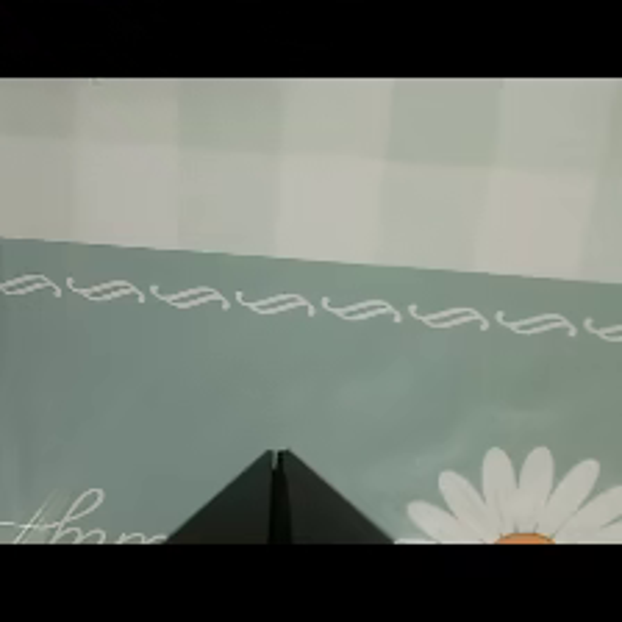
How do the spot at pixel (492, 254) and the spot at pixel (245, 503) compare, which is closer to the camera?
the spot at pixel (245, 503)
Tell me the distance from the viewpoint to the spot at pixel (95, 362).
11.7 inches
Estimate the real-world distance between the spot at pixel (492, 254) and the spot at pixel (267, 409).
4.8 inches
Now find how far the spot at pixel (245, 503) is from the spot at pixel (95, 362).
6.6 inches
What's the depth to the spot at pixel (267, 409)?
11.8 inches
